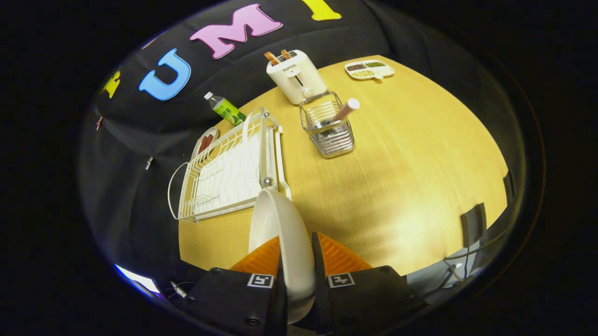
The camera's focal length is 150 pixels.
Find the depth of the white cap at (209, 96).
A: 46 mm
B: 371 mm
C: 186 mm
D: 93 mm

B: 371 mm

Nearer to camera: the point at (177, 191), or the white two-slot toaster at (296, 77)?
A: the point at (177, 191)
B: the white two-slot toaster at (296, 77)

B: the white two-slot toaster at (296, 77)

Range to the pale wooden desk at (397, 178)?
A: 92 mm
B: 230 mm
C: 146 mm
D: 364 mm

B: 230 mm

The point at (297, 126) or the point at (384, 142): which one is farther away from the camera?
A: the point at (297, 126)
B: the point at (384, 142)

A: the point at (297, 126)

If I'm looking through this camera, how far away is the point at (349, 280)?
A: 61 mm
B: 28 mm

A: 61 mm

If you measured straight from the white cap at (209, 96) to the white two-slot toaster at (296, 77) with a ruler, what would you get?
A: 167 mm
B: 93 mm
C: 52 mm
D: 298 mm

D: 298 mm

